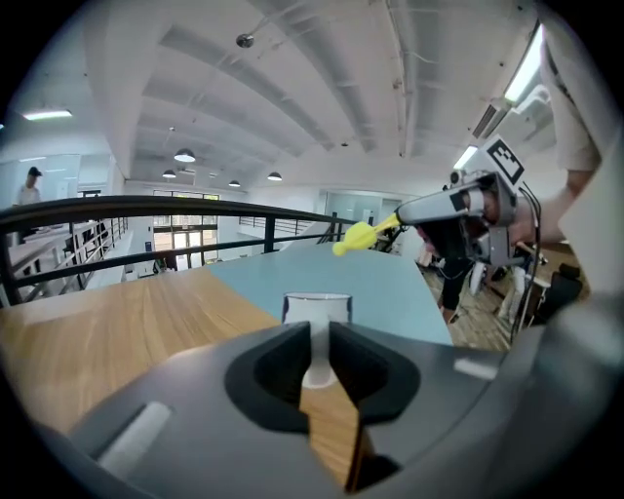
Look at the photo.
<question>Depth estimate for the cup seen at (317, 311), please.
Options: 24 cm | 11 cm</question>
<answer>11 cm</answer>
<question>how far is the cup seen at (317, 311) from the brush seen at (360, 237) in real life
Options: 15 cm | 7 cm | 21 cm | 10 cm</question>
<answer>10 cm</answer>
<question>distance camera the brush seen at (360, 237)
Options: 10 cm | 18 cm</question>
<answer>18 cm</answer>
<question>Could you figure out which of the point at (305, 249) and the point at (398, 302) is farther away?
Options: the point at (398, 302) | the point at (305, 249)</question>
<answer>the point at (305, 249)</answer>
<question>Which object lies further away from the lens, the point at (335, 133) or the point at (223, 157)?
Options: the point at (223, 157) | the point at (335, 133)</question>
<answer>the point at (223, 157)</answer>
